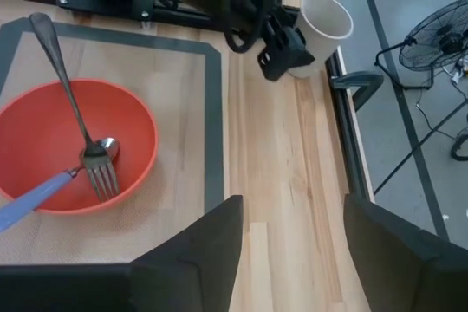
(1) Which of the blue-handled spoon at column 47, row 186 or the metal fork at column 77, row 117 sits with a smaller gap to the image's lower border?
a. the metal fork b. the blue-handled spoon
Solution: b
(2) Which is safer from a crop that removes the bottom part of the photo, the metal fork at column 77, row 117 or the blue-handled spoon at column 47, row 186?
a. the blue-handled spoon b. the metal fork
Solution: b
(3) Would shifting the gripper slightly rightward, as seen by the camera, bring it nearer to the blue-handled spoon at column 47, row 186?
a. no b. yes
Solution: a
